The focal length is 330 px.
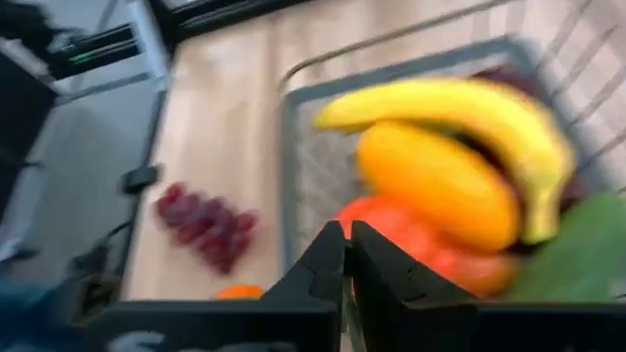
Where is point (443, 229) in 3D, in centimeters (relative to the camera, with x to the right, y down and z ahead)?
(8.2, 3.4, 20.3)

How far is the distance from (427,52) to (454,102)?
0.195 meters

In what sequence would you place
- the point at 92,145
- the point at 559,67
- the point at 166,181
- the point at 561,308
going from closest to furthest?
the point at 561,308, the point at 559,67, the point at 166,181, the point at 92,145

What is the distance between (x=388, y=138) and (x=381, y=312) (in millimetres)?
161

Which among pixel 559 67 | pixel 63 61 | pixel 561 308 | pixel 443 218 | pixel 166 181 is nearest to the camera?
pixel 561 308

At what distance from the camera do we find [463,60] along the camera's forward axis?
0.368 metres

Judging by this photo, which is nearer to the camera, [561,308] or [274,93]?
[561,308]

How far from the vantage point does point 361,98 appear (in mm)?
260

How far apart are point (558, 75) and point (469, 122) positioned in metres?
0.190

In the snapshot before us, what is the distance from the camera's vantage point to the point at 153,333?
3.5cm

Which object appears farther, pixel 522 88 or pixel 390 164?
pixel 522 88

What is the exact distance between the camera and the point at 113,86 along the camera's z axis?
209.6 cm

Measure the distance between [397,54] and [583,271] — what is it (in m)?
0.309

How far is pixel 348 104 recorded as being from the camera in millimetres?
263

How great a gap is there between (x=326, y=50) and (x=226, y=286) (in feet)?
1.053

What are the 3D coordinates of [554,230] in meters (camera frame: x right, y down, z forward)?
(0.140, 0.032, 0.187)

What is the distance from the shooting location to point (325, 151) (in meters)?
0.367

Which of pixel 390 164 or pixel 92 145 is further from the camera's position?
pixel 92 145

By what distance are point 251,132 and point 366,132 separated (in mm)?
217

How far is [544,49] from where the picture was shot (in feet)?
1.132

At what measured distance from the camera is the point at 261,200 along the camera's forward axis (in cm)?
36.1

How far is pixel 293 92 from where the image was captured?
1.385ft

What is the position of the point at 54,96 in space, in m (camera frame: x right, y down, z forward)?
(-1.635, -0.505, 2.036)
